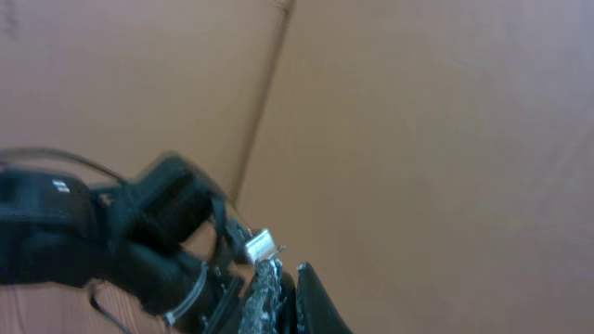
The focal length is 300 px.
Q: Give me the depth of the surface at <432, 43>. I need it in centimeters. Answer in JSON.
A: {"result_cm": 52.0}
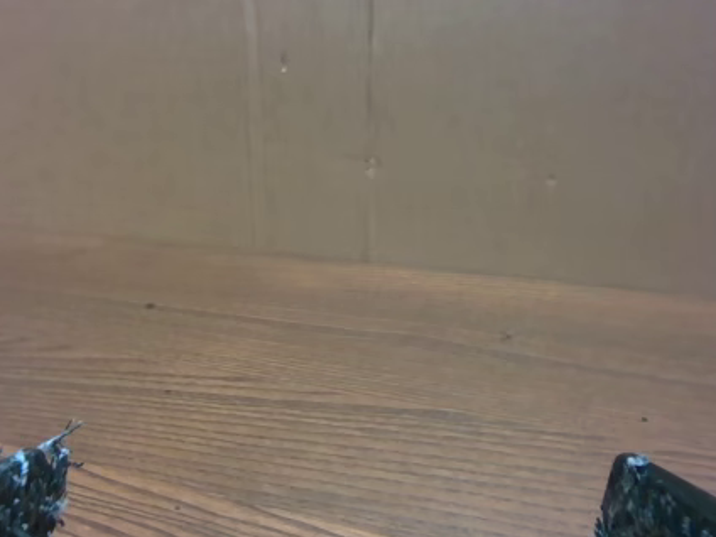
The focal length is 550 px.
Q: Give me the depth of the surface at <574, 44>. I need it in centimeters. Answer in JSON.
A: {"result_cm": 52.5}
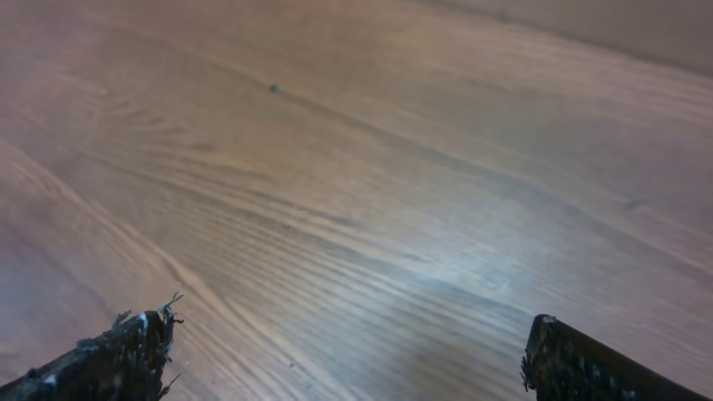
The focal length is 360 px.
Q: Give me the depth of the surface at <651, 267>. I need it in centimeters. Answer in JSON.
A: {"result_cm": 27.6}
